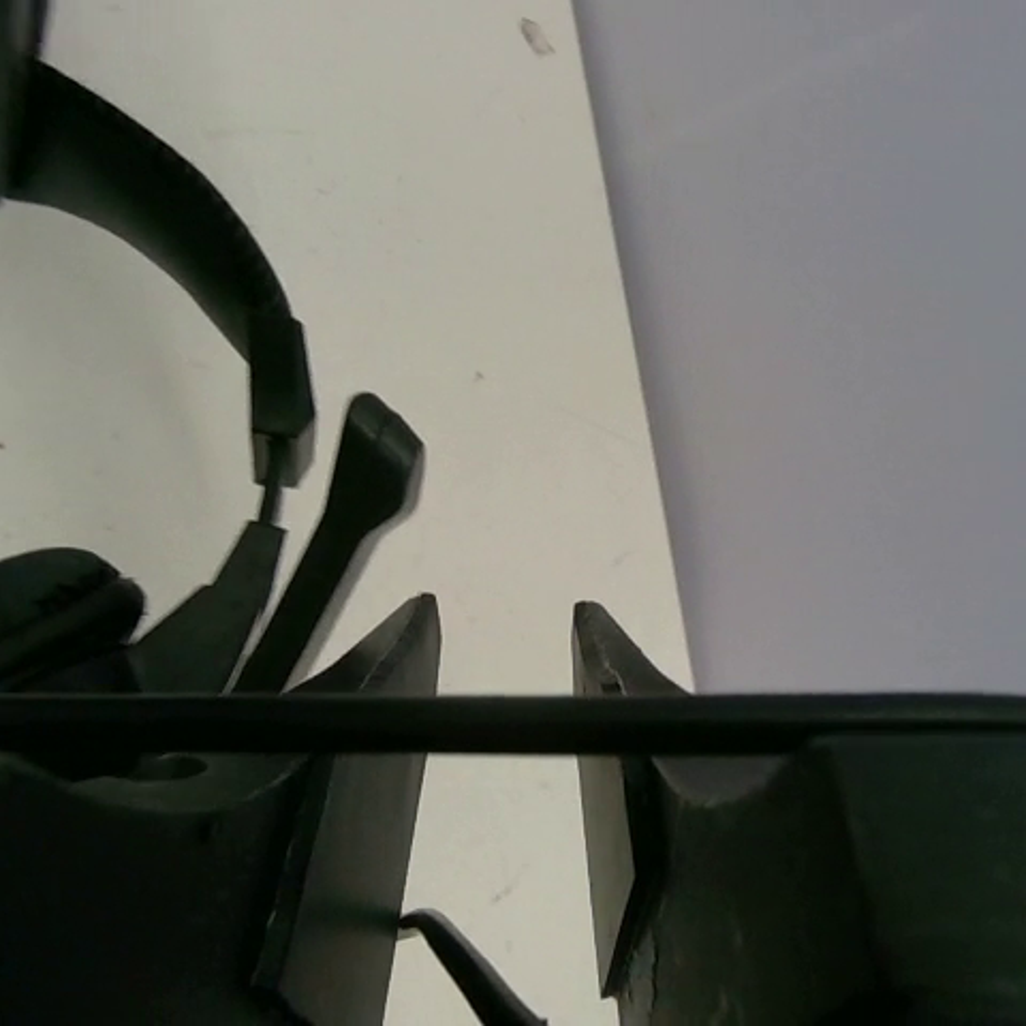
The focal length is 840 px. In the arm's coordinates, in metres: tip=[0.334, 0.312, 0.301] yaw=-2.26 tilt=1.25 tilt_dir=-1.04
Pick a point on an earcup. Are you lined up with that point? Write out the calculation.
Earcup: at (9, 625)
Spot straight below the gripper: (25, 658)
Offset right in the picture ≈ -0.066 m
Offset up in the picture ≈ -0.004 m
Picture right, in the arm's axes = (cos(yaw), sin(yaw)) = (cos(-2.26), sin(-2.26)) = (-0.636, -0.772)
Picture up, in the arm's axes = (-sin(yaw), cos(yaw)) = (0.772, -0.636)
Move = offset right × picture right + offset up × picture up = -0.066 × (-0.636, -0.772) + (-0.004) × (0.772, -0.636) = (0.039, 0.053) m
New position = tip + move = (0.334, 0.312) + (0.039, 0.053) = (0.373, 0.365) m
Distance to move = √(0.039² + 0.053²) = 0.066 m
Lined up (within 0.02 m)? 0.066 ≥ 0.02, so no
